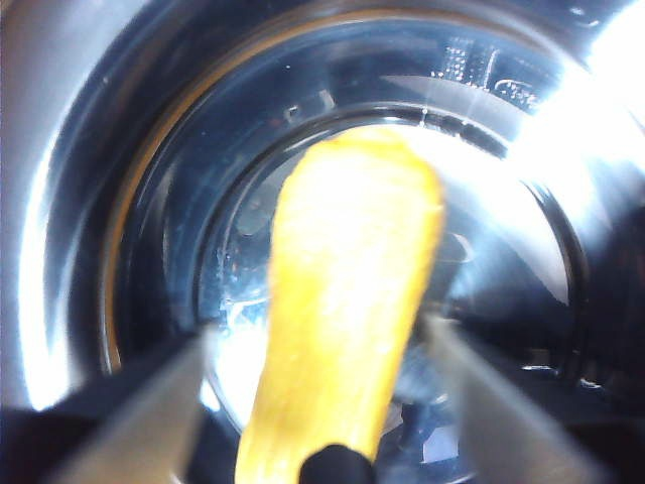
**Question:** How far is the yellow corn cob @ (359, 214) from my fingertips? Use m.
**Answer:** About 0.045 m straight-line.

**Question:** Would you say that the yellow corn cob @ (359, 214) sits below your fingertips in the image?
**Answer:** No.

